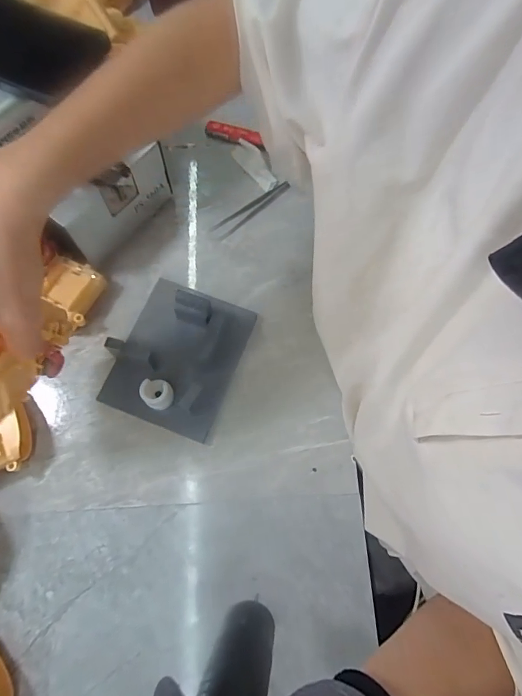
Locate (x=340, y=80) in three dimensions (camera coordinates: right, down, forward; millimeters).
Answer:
(47, -156, 246)

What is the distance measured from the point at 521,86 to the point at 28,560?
1.521ft

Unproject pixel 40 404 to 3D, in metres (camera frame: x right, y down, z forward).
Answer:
(-0.208, 0.054, 0.396)

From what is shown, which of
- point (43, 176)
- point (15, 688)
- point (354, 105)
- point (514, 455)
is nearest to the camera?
point (514, 455)

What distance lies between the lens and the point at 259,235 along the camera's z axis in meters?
0.460

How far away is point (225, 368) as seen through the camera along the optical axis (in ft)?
1.311

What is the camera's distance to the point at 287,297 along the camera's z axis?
1.435ft

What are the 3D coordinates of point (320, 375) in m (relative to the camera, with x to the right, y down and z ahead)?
(0.058, 0.027, 0.409)

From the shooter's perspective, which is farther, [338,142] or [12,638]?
[12,638]

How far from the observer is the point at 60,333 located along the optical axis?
1.098ft

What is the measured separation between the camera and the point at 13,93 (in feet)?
1.083

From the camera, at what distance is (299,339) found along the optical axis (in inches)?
16.65

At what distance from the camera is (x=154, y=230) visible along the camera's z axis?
1.499 feet

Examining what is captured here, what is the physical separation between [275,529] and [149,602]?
118mm

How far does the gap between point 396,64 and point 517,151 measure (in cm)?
8.3

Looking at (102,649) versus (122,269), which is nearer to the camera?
(102,649)

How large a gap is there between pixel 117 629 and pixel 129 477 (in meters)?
0.118

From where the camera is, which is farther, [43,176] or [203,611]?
[203,611]

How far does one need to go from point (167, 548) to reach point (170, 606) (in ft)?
0.142

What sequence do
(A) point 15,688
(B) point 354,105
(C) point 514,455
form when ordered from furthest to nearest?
(A) point 15,688 → (B) point 354,105 → (C) point 514,455

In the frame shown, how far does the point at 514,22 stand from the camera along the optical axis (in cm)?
18.6

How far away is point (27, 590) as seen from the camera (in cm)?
34.7

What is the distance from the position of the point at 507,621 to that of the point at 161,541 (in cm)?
26.3
